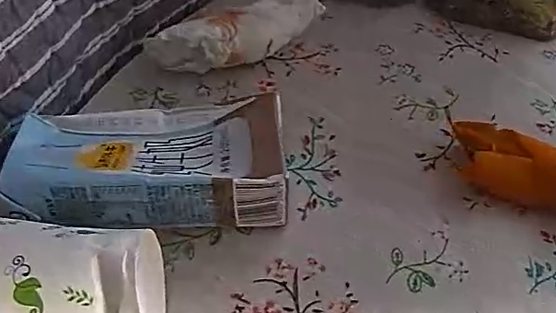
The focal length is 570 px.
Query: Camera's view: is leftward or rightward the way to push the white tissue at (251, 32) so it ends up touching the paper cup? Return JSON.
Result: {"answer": "leftward"}
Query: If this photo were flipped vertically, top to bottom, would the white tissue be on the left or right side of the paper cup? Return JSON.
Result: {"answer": "right"}
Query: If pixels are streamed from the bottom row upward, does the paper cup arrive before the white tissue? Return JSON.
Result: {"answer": "yes"}
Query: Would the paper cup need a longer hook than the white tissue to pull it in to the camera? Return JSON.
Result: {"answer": "no"}
